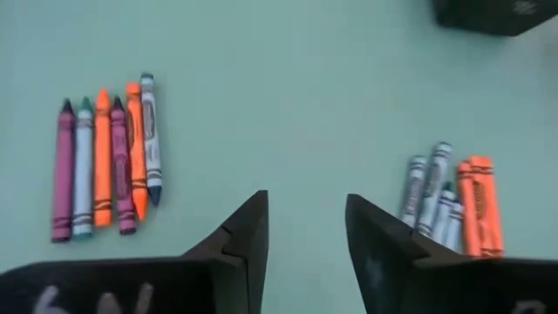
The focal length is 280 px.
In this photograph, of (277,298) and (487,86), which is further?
(487,86)

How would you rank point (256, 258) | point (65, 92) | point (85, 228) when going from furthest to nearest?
point (65, 92)
point (85, 228)
point (256, 258)

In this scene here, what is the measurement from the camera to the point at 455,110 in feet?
0.778

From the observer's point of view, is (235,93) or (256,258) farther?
(235,93)

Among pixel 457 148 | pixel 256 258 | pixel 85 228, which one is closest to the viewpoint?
pixel 256 258

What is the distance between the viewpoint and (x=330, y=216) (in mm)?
189

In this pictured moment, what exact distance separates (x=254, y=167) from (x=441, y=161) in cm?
13.9

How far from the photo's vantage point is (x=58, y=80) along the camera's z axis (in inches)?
7.51

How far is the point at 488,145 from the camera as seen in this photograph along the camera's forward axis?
23.0cm

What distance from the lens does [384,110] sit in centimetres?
22.5

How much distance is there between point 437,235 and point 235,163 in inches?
5.67

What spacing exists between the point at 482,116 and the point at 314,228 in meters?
0.180

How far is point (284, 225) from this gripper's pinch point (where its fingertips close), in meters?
0.078

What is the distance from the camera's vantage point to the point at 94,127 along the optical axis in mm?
183

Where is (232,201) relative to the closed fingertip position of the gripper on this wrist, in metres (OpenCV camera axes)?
(-0.044, 0.009, 0.073)

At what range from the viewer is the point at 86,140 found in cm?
17.9

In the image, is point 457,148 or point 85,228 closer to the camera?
point 85,228

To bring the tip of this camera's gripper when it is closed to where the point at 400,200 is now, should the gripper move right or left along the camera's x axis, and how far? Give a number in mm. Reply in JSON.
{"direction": "right", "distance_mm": 73}

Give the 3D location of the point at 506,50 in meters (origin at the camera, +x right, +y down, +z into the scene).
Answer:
(0.217, -0.105, 0.273)

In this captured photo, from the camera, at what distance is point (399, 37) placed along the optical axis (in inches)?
10.06

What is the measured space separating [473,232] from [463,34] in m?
0.193

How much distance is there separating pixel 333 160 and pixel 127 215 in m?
0.137

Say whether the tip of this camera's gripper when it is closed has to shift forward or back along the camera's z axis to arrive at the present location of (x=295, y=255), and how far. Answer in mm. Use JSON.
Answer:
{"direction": "forward", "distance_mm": 68}

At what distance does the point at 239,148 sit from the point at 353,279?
113 millimetres

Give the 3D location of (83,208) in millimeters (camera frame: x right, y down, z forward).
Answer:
(-118, 30, 164)

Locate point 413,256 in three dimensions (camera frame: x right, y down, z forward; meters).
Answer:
(0.028, 0.022, 0.061)

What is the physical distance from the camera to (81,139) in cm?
17.8
